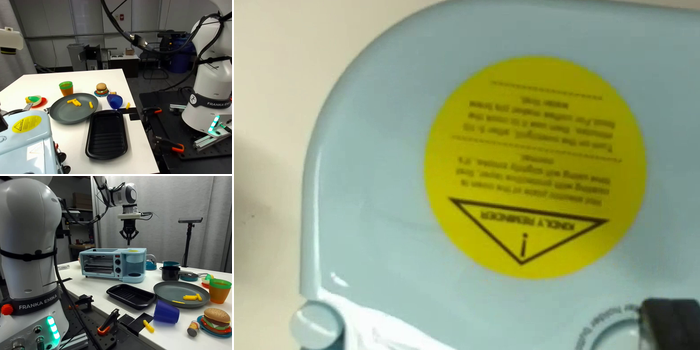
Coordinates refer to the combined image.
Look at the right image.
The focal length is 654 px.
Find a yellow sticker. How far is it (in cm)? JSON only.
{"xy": [536, 160], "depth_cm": 19.1}
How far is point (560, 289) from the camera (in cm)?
20.1
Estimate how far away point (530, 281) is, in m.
0.20
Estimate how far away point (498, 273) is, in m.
0.20
